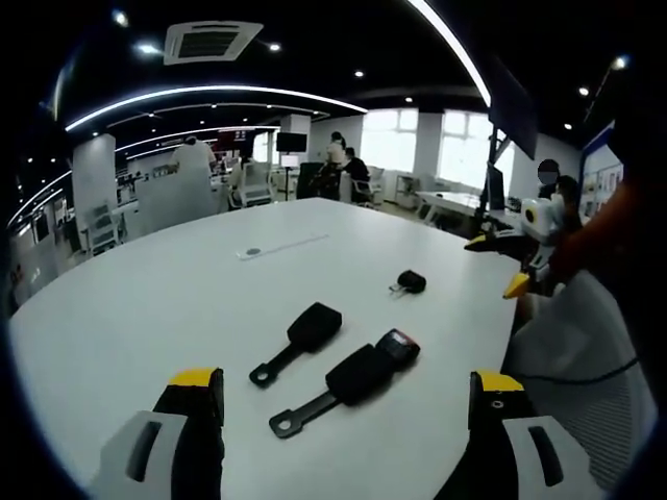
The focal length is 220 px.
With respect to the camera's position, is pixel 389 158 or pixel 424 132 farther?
pixel 389 158

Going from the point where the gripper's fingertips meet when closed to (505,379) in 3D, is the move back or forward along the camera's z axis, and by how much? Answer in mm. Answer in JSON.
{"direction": "back", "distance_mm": 39}

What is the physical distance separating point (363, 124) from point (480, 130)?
9.923ft

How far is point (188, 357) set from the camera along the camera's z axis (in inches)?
9.43

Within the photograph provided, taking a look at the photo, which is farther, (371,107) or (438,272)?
(371,107)

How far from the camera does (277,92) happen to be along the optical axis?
382.9cm

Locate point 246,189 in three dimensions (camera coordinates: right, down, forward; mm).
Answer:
(-1364, -1085, 2710)

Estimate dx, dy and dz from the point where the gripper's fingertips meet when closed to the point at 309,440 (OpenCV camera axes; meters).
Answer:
(-0.040, 0.118, 0.057)

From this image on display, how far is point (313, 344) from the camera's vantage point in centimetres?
28.2

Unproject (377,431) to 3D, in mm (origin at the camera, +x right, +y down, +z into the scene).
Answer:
(35, 174, 185)

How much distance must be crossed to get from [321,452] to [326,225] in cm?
73.7

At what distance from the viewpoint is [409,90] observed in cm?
334.8

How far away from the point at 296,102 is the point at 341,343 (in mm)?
6385

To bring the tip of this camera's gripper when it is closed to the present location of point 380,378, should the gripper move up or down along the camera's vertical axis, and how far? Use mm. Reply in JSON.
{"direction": "down", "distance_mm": 70}

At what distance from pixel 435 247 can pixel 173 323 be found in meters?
0.73

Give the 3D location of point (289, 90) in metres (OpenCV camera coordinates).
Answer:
(-1.291, -4.115, 3.781)

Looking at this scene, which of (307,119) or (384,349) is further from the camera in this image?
(307,119)

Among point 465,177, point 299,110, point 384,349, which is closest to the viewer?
point 384,349

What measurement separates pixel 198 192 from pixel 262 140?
602.4cm

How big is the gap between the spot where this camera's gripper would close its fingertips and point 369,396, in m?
0.15

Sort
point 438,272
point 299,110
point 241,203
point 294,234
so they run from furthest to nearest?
point 299,110 > point 241,203 > point 294,234 > point 438,272

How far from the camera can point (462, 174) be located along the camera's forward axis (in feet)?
12.37

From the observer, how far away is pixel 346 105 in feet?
15.06

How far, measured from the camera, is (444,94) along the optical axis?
310.1cm

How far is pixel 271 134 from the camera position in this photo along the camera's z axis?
18.372 ft

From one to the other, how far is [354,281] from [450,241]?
0.49 metres

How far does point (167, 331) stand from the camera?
0.27 m
